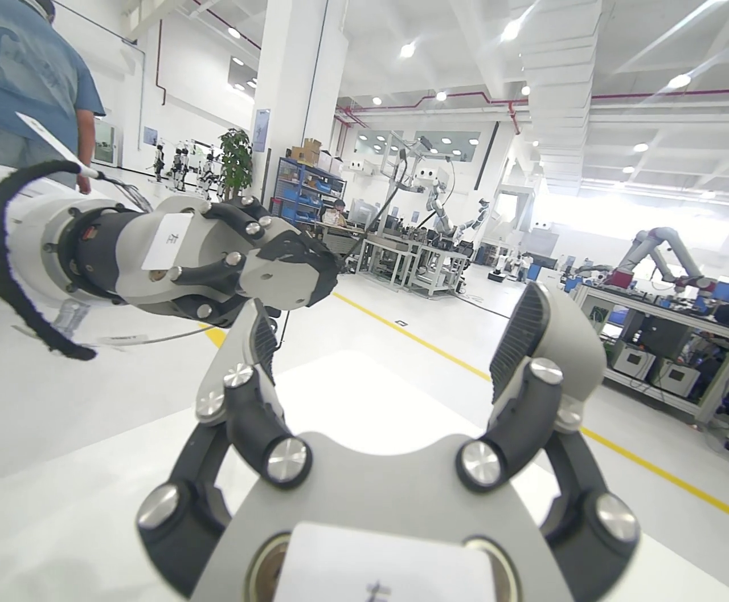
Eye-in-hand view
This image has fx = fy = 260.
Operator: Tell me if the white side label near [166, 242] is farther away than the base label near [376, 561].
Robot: yes
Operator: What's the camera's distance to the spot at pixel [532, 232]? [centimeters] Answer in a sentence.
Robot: Looking through the camera, the spot at pixel [532, 232] is about 583.3 cm away.
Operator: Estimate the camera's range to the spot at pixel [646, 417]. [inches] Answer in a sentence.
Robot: From the lens, the spot at pixel [646, 417] is about 79.0 in away.
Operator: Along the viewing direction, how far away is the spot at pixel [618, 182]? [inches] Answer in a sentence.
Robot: The estimated depth of the spot at pixel [618, 182] from the camera is 206.8 in.
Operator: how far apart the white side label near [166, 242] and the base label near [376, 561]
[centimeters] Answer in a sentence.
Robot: Between the white side label near [166, 242] and the base label near [376, 561], the distance is 18.2 cm.
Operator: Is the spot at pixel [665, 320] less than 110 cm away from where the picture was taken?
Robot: no
